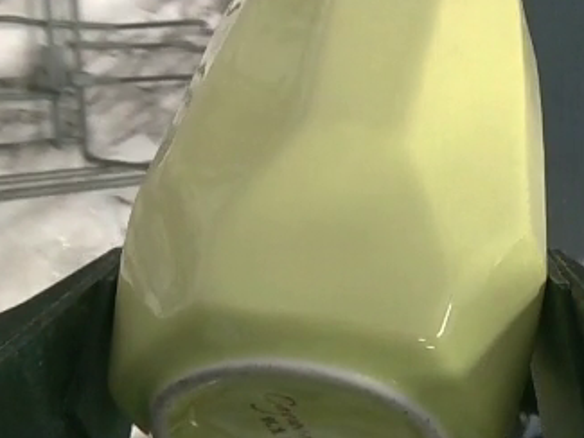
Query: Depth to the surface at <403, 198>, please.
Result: Maybe 10.8 centimetres.
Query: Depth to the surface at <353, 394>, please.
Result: Maybe 10.2 centimetres.
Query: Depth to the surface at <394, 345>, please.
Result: Maybe 9.9 centimetres.
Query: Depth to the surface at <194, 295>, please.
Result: Maybe 10.4 centimetres.
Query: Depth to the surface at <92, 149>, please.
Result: Maybe 40.0 centimetres.
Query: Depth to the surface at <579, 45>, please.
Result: Maybe 65.4 centimetres.
